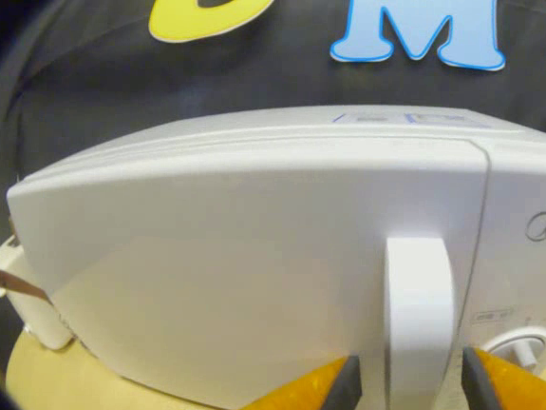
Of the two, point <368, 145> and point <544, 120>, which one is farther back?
Point <544, 120>

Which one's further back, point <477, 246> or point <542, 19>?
Point <542, 19>

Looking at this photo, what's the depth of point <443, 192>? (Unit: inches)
3.5 inches

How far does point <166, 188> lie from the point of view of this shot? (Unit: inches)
4.9 inches

